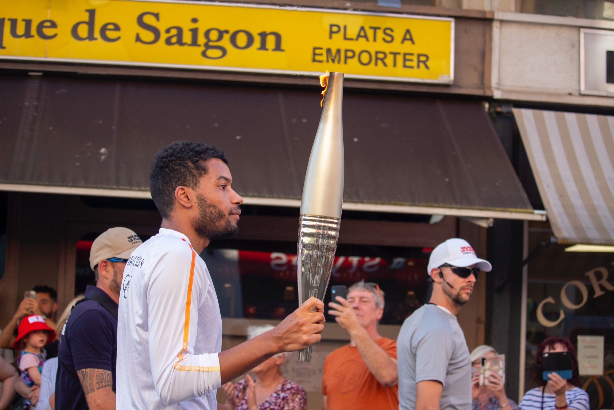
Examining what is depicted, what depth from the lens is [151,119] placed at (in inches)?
236

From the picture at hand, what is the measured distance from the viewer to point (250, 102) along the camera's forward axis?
6.34m

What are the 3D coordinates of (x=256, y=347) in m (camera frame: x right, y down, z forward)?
(-0.15, 0.41, 1.87)

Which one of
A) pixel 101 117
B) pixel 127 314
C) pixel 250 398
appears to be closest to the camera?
pixel 127 314

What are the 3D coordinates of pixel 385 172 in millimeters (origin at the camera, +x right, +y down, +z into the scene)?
(725, -303, 5941)

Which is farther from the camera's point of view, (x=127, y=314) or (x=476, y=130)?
(x=476, y=130)

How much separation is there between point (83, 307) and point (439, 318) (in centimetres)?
193

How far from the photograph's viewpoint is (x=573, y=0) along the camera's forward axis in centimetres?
729

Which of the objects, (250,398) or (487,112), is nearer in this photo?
(250,398)

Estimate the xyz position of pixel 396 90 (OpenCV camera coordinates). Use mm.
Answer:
(918, -1177, 6570)

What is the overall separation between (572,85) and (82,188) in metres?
5.13

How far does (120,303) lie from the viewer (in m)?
2.20

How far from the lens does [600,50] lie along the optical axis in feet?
22.8

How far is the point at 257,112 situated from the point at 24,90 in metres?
2.22

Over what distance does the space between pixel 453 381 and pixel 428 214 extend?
3.41 m

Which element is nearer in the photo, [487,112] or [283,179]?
[283,179]

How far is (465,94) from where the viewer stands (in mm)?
6672

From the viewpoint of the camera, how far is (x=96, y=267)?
3379 millimetres

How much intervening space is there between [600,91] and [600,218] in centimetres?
171

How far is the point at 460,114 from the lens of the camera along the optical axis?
662 cm

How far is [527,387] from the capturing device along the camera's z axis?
6746 mm

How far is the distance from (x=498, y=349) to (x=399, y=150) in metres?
2.44

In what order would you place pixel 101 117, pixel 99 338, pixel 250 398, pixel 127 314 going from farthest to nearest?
pixel 101 117 > pixel 250 398 > pixel 99 338 > pixel 127 314
